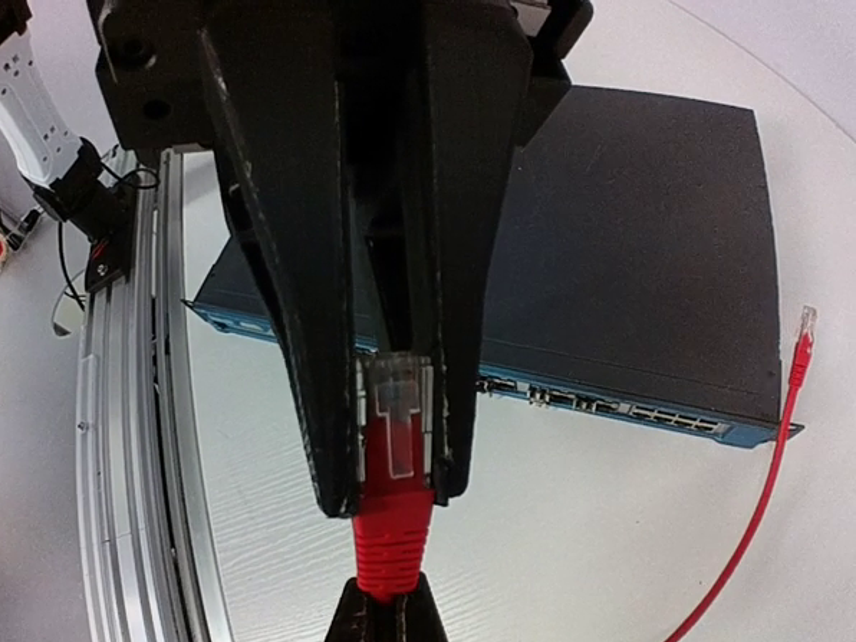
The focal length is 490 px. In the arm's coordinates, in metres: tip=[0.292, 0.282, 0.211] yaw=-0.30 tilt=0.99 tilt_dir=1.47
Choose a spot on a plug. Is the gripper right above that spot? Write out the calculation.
Plug: at (399, 417)
Where the gripper would land: (486, 588)
Gap right in the image ≈ 0.014 m, ignoring height (the point only appears left of the landing spot because of the viewpoint)
Gap up in the image ≈ 0.026 m
Image right, in the arm's axes = (cos(yaw), sin(yaw)) = (cos(-0.30), sin(-0.30)) = (0.955, -0.296)
Image up, in the arm's axes = (-sin(yaw), cos(yaw)) = (0.296, 0.955)
Move = gap right · image right + gap up · image up = 0.014 · (0.955, -0.296) + 0.026 · (0.296, 0.955) = (0.021, 0.021) m
New position = tip + move = (0.292, 0.282) + (0.021, 0.021) = (0.313, 0.303) m
Length of the move = √(0.021² + 0.021²) = 0.030 m
Lined up (within 0.02 m)? 0.030 ≥ 0.02, so no
